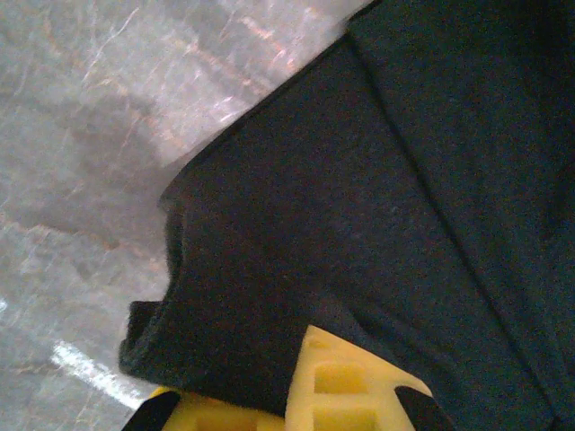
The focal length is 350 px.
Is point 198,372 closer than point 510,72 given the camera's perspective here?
Yes

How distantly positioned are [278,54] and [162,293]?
0.12 metres

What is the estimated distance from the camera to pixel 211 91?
0.479ft

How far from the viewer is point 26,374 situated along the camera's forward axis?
142mm

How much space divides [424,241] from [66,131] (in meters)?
0.19

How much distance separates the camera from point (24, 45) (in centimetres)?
11.8

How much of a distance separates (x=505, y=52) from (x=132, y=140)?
204 millimetres

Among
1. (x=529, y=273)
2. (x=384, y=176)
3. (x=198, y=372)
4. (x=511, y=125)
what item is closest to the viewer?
(x=198, y=372)

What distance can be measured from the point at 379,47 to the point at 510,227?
14.8cm

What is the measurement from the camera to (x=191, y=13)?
136 millimetres

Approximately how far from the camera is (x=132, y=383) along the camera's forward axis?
0.526ft

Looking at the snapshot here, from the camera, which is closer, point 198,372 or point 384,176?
point 198,372

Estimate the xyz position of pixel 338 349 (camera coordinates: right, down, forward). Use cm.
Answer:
(1.2, 2.8, 7.4)

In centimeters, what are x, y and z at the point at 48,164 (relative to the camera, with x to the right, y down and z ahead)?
(-8.6, -1.9, 12.8)

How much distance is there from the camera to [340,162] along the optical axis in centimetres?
17.8

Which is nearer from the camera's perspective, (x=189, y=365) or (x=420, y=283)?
(x=189, y=365)

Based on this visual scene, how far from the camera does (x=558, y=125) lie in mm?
214

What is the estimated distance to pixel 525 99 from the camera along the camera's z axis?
0.21 m

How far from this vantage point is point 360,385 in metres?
0.07

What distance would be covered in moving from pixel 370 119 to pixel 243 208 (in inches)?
3.10

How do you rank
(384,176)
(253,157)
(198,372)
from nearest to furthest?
(198,372), (253,157), (384,176)

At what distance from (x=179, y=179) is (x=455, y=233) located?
166 millimetres

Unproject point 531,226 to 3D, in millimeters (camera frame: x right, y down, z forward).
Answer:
(167, 7, 235)
